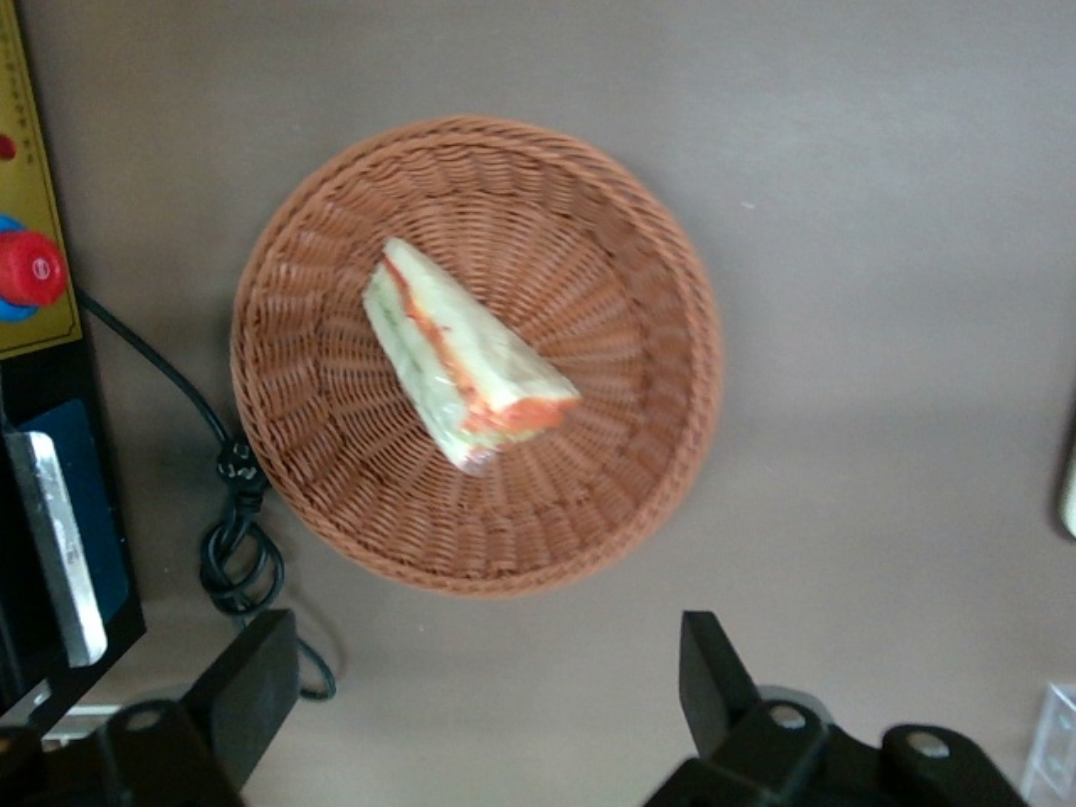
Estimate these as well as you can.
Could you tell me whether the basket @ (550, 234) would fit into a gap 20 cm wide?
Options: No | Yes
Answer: No
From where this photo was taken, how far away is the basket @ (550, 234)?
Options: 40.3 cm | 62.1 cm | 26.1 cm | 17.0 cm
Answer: 40.3 cm
